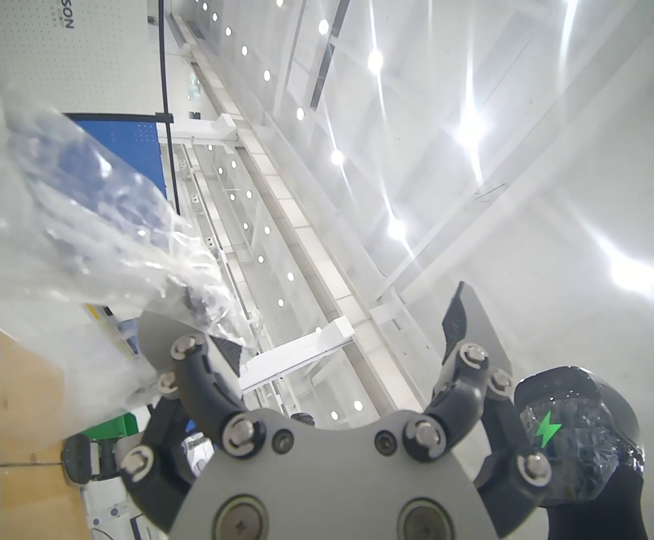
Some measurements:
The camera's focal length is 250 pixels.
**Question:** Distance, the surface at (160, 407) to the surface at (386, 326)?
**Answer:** 447 cm

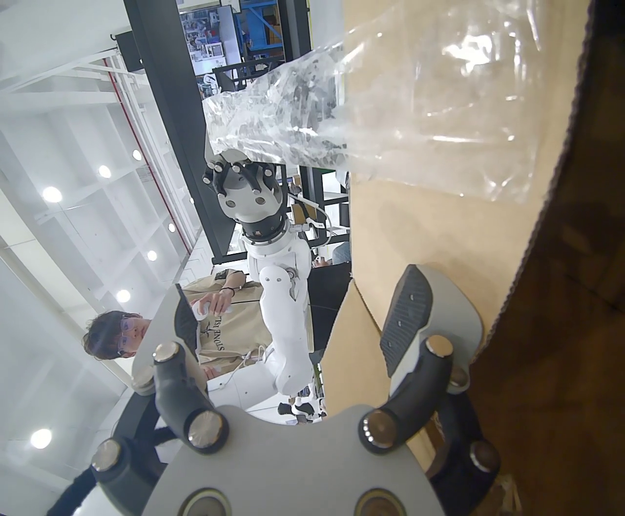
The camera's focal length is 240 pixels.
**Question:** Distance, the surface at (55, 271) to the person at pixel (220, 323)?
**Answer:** 324 cm

